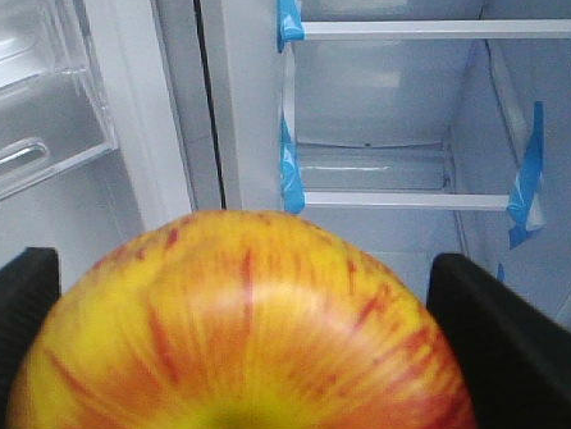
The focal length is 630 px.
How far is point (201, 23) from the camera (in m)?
0.346
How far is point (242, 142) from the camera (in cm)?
47.3
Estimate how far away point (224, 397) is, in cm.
8.3
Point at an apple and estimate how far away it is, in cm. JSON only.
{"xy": [233, 338], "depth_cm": 8.3}
